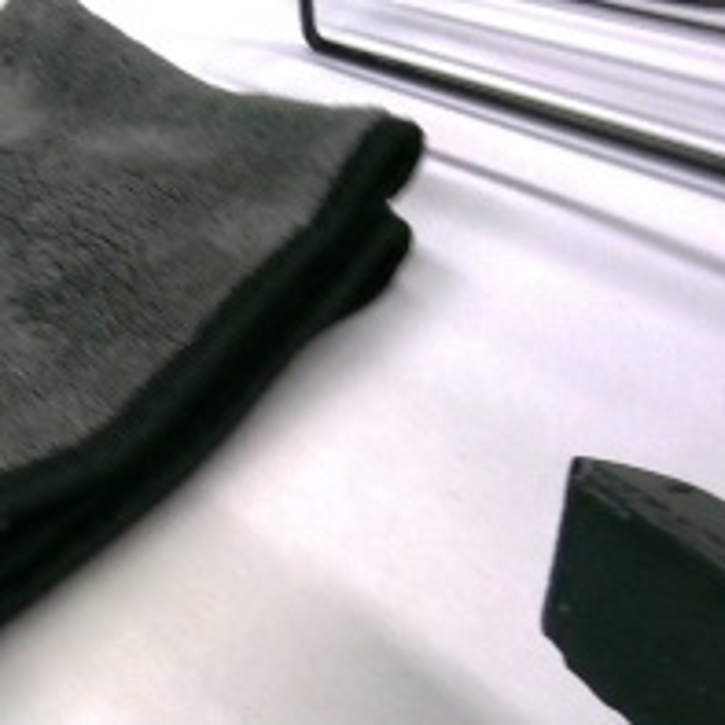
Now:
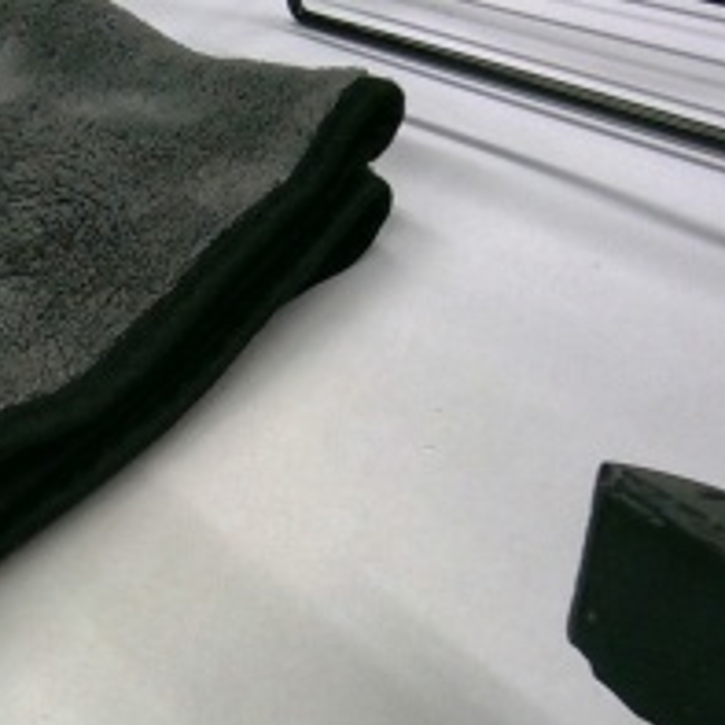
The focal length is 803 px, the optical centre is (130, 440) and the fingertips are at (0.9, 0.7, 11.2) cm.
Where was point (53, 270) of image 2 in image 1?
[71, 316]
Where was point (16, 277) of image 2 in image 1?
[34, 323]
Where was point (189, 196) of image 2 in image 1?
[208, 239]
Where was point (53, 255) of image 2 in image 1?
[70, 301]
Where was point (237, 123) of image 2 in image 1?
[255, 162]
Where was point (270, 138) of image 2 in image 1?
[289, 178]
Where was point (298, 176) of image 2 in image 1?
[318, 221]
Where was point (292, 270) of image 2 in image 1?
[312, 314]
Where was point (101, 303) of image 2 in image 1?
[120, 351]
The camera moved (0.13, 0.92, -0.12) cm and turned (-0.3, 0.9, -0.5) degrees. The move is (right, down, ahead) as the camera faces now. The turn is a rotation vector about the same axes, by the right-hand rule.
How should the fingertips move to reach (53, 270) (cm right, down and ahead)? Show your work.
Match in image 1: (71, 316)
Lens distortion: small
Corrected for the turn = (71, 316) rotated by (0.3, -0.9, 0.5) degrees = (59, 311)
Shift in y = 311 - 270 = 41 px
Pixels from centre = 311 - 440 = -129 px
Depth = (focal length × move down - pixels from centre × move ahead) / shift = (803 × 0.92 - (-129) × (-0.12)) / 41 = (738.76 - 15.48) / 41 = 723.28 / 41 = 17.6 cm
Right of the camera = (x - centre x) × depth / focal length = (53 - 130) × 17.6 / 803 = -1.7 cm
Down from the camera = (y - centre y) × depth / focal length = (270 - 440) × 17.6 / 803 = -3.7 cm
From the fingertips = (right, down, depth) - fingertips = (-1.7, -3.7, 17.6) - (0.9, 0.7, 11.2) = (-2.6, -4.4, 6.4) cm
Would the fingertips close on that exact spot? no
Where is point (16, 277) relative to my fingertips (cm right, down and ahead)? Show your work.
Match in image 1: (34, 323)
Lens distortion: small
Corrected for the turn = (34, 323) rotated by (0.3, -0.9, 0.5) degrees = (22, 318)
Shift in y = 318 - 277 = 41 px
Pixels from centre = 318 - 440 = -122 px
Depth = (focal length × move down - pixels from centre × move ahead) / shift = (803 × 0.92 - (-122) × (-0.12)) / 41 = (738.76 - 14.64) / 41 = 724.12 / 41 = 17.7 cm
Right of the camera = (x - centre x) × depth / focal length = (16 - 130) × 17.7 / 803 = -2.5 cm
Down from the camera = (y - centre y) × depth / focal length = (277 - 440) × 17.7 / 803 = -3.6 cm
From the fingertips = (right, down, depth) - fingertips = (-2.5, -3.6, 17.7) - (0.9, 0.7, 11.2) = (-3.4, -4.3, 6.5) cm
Would the fingertips close on that exact spot? no
